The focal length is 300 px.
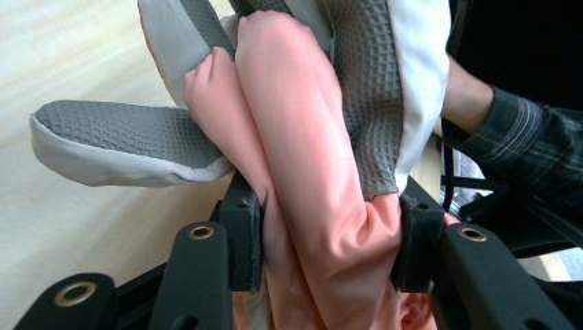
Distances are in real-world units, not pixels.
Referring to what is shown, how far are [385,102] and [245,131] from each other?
38 millimetres

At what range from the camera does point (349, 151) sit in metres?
0.08

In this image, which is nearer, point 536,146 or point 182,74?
point 182,74

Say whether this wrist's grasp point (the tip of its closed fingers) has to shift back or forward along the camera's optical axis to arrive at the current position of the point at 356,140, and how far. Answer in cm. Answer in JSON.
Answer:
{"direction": "back", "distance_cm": 3.1}

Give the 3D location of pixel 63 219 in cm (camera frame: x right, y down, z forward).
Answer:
(-11.1, 2.6, 14.4)

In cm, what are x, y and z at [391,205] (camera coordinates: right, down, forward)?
(2.6, 1.1, 7.8)

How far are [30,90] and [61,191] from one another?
2.54 inches

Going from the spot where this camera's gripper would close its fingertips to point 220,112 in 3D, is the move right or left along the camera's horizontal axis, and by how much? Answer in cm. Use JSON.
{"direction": "left", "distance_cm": 2.9}

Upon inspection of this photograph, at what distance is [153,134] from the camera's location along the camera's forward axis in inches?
3.40

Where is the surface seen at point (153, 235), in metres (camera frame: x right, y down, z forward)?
(-0.075, 0.038, 0.161)

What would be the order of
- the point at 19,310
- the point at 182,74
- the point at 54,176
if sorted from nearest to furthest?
1. the point at 182,74
2. the point at 19,310
3. the point at 54,176

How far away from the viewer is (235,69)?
8.2 cm

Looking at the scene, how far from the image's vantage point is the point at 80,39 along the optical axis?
195 mm

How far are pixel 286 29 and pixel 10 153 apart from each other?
0.16m

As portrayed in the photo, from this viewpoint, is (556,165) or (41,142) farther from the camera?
(556,165)

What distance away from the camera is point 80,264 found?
5.47 inches

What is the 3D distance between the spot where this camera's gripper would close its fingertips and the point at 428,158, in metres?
0.28

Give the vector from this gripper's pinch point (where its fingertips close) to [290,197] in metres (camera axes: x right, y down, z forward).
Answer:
(-0.010, 0.001, -0.038)

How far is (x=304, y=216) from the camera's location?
74 mm

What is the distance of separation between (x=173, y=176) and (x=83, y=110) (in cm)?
3.0

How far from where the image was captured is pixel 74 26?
19.7cm

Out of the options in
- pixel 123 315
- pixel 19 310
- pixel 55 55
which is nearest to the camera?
pixel 123 315

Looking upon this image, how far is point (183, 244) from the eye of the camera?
65 mm

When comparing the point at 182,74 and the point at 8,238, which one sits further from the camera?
the point at 8,238

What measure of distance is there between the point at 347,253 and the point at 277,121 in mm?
37

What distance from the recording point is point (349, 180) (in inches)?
2.93
